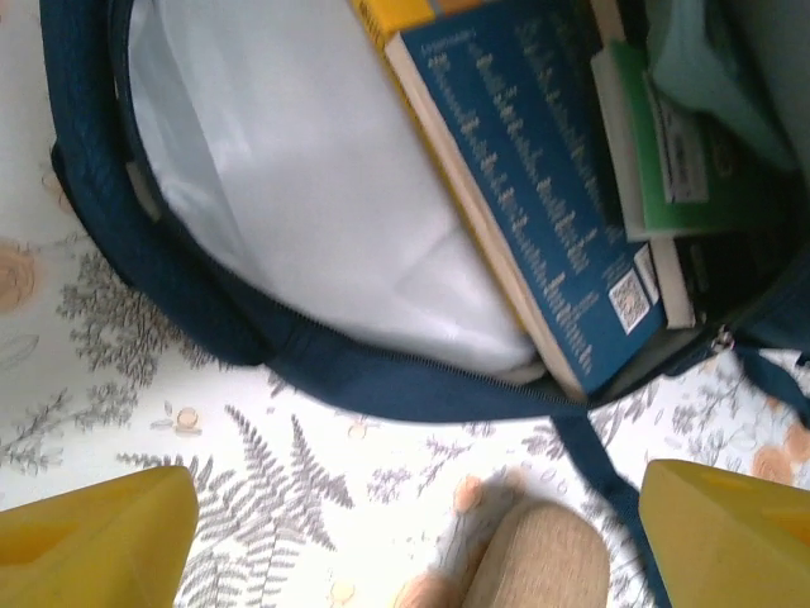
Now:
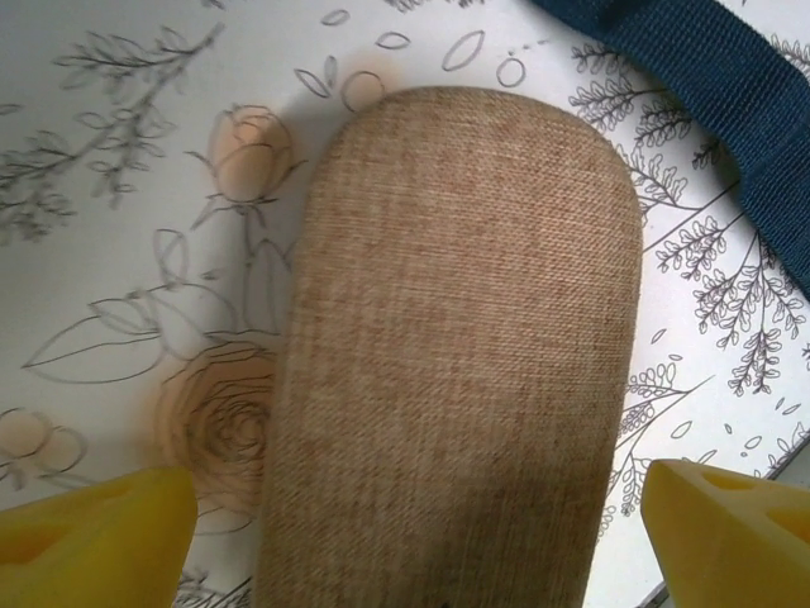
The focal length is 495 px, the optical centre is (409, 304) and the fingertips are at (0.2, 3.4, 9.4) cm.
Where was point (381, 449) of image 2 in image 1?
out of view
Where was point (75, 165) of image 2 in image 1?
[410, 478]
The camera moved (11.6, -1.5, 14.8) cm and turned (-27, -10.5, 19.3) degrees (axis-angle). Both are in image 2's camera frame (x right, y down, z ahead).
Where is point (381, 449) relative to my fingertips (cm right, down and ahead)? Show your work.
Same point in image 1: out of view, so can't triangulate
Depth ≈ 7.8 cm
Right of the camera = (x - centre x) × depth / focal length = (381 - 409) × 7.8 / 495 = -0.4 cm
Down from the camera = (y - centre y) × depth / focal length = (449 - 304) × 7.8 / 495 = 2.3 cm
From the fingertips = (right, down, depth) - fingertips = (-0.4, 2.3, 7.8) - (0.2, 3.4, 9.4) = (-0.6, -1.1, -1.6) cm
Between the fingers? maybe
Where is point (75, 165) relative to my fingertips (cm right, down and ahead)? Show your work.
Same point in image 1: (410, 478)
Lens distortion: small
Corrected for the turn = (410, 478) rotated by (27, 10.5, -19.3) degrees = (517, 217)
Parallax in x = 517 - 75 = 442 px
Pixels from centre = 517 - 409 = 108 px
Depth = (focal length × move right - pixels from centre × move ahead) / parallax = (495 × 11.6 - 108 × 14.8) / 442 = (5742 - 1598.4) / 442 = 4143.6 / 442 = 9.4 cm
Right of the camera = (x - centre x) × depth / focal length = (75 - 409) × 9.4 / 495 = -6.3 cm
Down from the camera = (y - centre y) × depth / focal length = (165 - 304) × 9.4 / 495 = -2.6 cm
From the fingertips = (right, down, depth) - fingertips = (-6.3, -2.6, 9.4) - (0.2, 3.4, 9.4) = (-6.5, -6.0, 0.0) cm
Between the fingers? no
